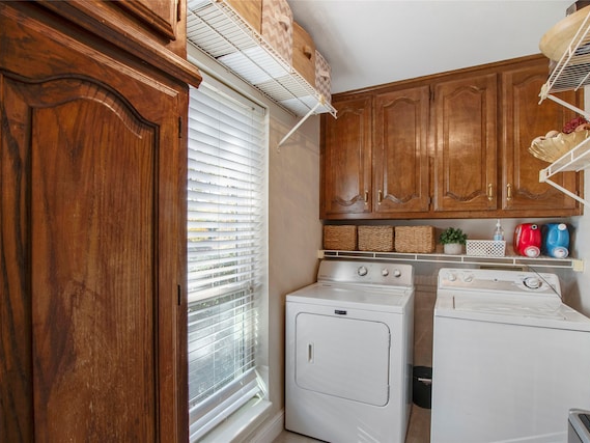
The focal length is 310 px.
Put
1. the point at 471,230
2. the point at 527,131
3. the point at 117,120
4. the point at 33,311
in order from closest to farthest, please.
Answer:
the point at 33,311, the point at 117,120, the point at 527,131, the point at 471,230

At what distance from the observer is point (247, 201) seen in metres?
1.86

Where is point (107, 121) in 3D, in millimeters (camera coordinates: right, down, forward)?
(-393, -209, 665)

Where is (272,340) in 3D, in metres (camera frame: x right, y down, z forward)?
(-0.14, 0.76, 1.98)

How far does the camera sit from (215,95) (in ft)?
5.26

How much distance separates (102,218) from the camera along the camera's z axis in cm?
66

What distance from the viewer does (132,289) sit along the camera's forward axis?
72 cm

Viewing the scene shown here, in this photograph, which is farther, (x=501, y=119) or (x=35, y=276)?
(x=501, y=119)

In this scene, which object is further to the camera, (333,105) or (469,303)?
(333,105)

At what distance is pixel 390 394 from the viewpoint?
178cm

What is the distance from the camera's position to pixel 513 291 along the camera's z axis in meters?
1.87

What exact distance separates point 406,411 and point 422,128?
1.96 m

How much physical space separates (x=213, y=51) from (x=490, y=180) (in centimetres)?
188

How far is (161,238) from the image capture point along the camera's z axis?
784mm

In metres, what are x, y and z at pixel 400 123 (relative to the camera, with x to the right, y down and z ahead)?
(0.81, -0.74, 2.33)

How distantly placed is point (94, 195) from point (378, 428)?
1950 mm

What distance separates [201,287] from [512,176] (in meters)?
2.05

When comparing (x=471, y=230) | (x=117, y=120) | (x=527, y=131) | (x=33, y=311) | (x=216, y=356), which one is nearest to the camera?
(x=33, y=311)

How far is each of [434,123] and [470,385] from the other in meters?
1.70

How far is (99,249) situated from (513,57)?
252 centimetres

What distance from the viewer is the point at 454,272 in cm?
210

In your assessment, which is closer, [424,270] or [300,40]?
[300,40]

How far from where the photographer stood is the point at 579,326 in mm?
1421
